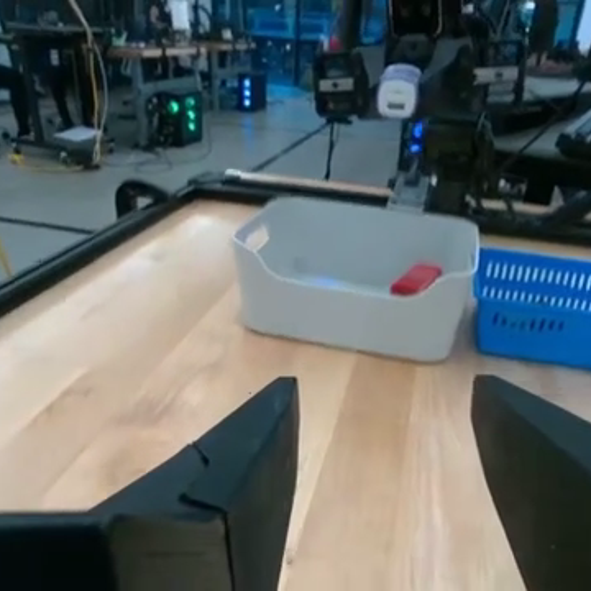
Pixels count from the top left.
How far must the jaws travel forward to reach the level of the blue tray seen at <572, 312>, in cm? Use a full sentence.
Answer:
The forward offset of the blue tray seen at <572, 312> from the gripper's fingertips along the approach axis is 27.2 cm.
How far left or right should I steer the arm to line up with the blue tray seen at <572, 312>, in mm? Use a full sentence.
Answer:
Centering the tool tip on the blue tray seen at <572, 312> calls for a sideways translation of 166 mm right.
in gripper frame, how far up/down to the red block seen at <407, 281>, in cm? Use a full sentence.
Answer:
The TCP, moving up or down in the end effector's frame to center on the red block seen at <407, 281>, needs to go 8.1 cm down.
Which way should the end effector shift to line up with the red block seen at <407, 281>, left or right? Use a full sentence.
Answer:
The lateral correction needed for the red block seen at <407, 281> is to the right.
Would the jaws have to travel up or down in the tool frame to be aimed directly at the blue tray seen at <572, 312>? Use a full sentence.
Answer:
In the gripper's frame, pointing straight at the blue tray seen at <572, 312> requires the gripper to move down.
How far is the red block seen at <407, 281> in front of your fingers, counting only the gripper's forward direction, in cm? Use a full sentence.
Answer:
To be level with the red block seen at <407, 281>, the gripper must still advance 32.5 cm.
